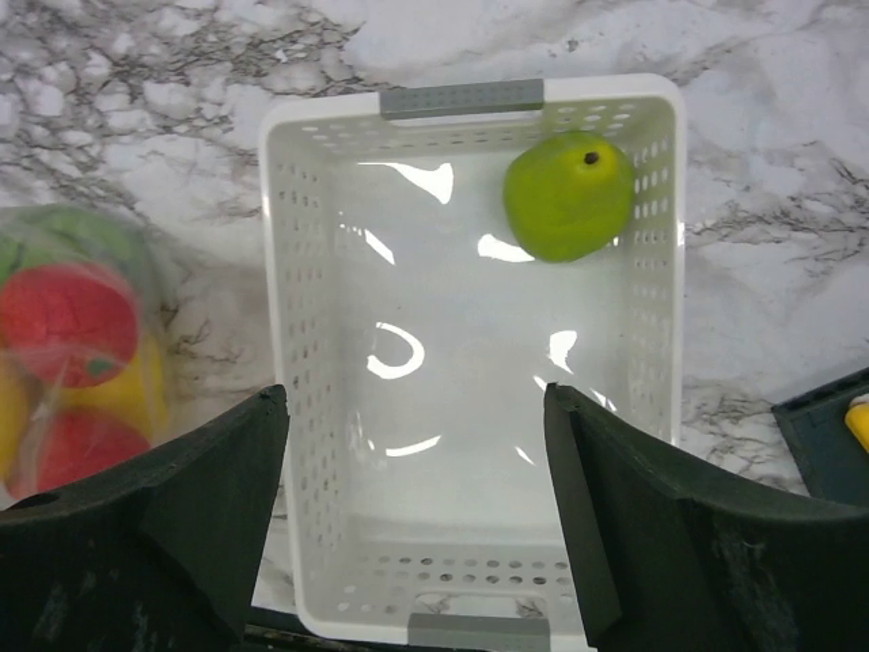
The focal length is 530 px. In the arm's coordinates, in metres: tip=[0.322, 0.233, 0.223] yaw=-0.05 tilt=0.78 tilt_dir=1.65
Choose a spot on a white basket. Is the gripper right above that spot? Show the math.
White basket: at (421, 336)
Spot straight below the gripper: (470, 329)
Gap right in the image: about -0.033 m
Gap up in the image: about -0.005 m
Image right, in the arm's axes = (cos(yaw), sin(yaw)) = (cos(-0.05), sin(-0.05)) = (0.999, -0.050)
Image up, in the arm's axes = (-sin(yaw), cos(yaw)) = (0.050, 0.999)
Move = gap right * image right + gap up * image up = -0.033 * (0.999, -0.050) + (-0.005) * (0.050, 0.999) = (-0.033, -0.003) m
Goal = tip + move = (0.322, 0.233) + (-0.033, -0.003) = (0.289, 0.230) m
Distance to move = sqrt((-0.033)^2 + (-0.003)^2) = 0.033 m
Lined up (within 0.02 m)? 0.033 >= 0.02, so no
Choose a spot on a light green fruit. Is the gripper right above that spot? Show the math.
Light green fruit: at (568, 189)
Spot straight below the gripper: (470, 329)
Gap right in the image: about 0.053 m
Gap up in the image: about 0.076 m
Image right, in the arm's axes = (cos(yaw), sin(yaw)) = (cos(-0.05), sin(-0.05)) = (0.999, -0.050)
Image up, in the arm's axes = (-sin(yaw), cos(yaw)) = (0.050, 0.999)
Move = gap right * image right + gap up * image up = 0.053 * (0.999, -0.050) + 0.076 * (0.050, 0.999) = (0.057, 0.073) m
Goal = tip + move = (0.322, 0.233) + (0.057, 0.073) = (0.379, 0.306) m
Distance to move = sqrt(0.057^2 + 0.073^2) = 0.093 m
Lined up (within 0.02 m)? 0.093 >= 0.02, so no
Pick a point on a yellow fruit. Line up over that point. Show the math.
Yellow fruit: at (131, 397)
Spot straight below the gripper: (470, 329)
Gap right in the image: about -0.198 m
Gap up in the image: about -0.034 m
Image right, in the arm's axes = (cos(yaw), sin(yaw)) = (cos(-0.05), sin(-0.05)) = (0.999, -0.050)
Image up, in the arm's axes = (-sin(yaw), cos(yaw)) = (0.050, 0.999)
Move = gap right * image right + gap up * image up = -0.198 * (0.999, -0.050) + (-0.034) * (0.050, 0.999) = (-0.200, -0.024) m
Goal = tip + move = (0.322, 0.233) + (-0.200, -0.024) = (0.122, 0.209) m
Distance to move = sqrt((-0.200)^2 + (-0.024)^2) = 0.201 m
Lined up to begin with (within 0.02 m)? 0.201 >= 0.02, so no
